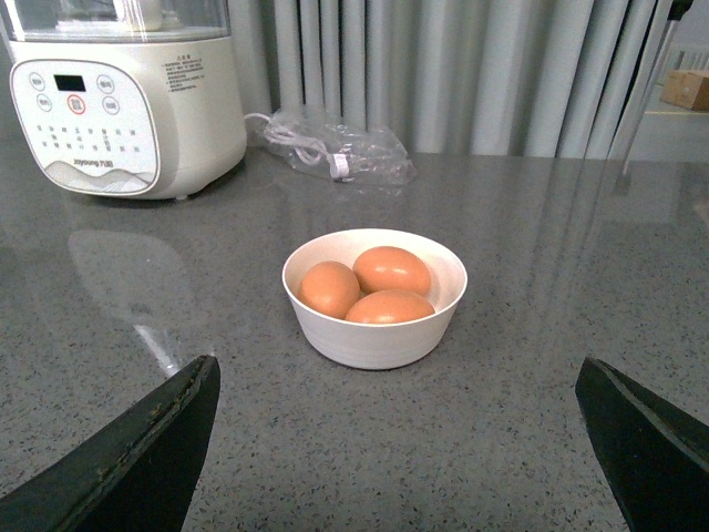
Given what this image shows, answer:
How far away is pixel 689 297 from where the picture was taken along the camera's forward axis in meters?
0.344

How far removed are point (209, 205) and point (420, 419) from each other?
357 millimetres

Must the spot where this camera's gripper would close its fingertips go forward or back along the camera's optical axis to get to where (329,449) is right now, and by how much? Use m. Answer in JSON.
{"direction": "forward", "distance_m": 0.125}

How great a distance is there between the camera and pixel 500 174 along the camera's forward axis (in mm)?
596

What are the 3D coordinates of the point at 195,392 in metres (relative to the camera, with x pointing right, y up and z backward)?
(-0.031, -0.024, -0.086)

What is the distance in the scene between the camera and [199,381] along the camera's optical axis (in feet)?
0.288

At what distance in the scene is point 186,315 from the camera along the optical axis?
0.321m

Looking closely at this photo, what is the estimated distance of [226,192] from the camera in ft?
1.738

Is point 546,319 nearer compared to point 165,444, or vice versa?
point 165,444

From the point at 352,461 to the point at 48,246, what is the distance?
0.365 metres

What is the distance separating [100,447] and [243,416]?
0.183 m

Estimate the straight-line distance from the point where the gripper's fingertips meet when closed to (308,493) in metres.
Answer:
0.136

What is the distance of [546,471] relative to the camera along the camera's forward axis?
215 millimetres

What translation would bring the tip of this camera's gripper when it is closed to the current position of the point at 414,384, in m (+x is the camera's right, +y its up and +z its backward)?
(0.028, -0.045, -0.164)

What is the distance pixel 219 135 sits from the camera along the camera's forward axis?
50.1cm

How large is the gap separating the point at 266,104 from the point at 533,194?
0.417 metres

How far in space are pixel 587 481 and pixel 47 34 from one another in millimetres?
559

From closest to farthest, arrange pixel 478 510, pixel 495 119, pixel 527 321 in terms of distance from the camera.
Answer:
pixel 478 510, pixel 527 321, pixel 495 119

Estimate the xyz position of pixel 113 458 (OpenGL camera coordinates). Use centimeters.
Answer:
(-3.7, -2.8, -6.6)

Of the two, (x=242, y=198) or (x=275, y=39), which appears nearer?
(x=242, y=198)

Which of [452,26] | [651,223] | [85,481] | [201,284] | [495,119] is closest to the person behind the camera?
[85,481]

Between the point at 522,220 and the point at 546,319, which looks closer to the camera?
the point at 546,319

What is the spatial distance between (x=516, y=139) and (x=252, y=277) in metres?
0.514

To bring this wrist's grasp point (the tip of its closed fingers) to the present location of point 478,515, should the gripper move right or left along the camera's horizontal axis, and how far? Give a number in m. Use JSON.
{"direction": "right", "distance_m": 0.047}

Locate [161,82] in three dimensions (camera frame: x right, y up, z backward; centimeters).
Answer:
(-18.6, 18.2, -42.0)

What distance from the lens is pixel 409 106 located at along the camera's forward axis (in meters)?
0.677

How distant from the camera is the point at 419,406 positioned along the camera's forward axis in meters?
0.249
